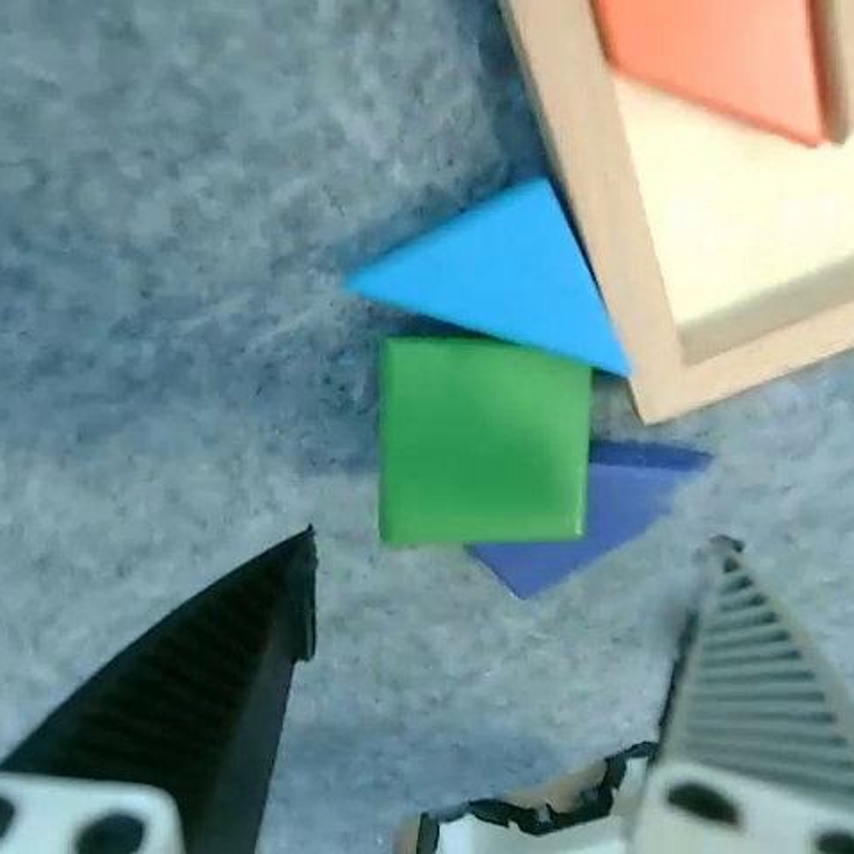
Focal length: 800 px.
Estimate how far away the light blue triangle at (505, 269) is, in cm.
12.3
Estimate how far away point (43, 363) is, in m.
0.140
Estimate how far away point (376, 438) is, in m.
0.151
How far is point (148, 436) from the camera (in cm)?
15.0
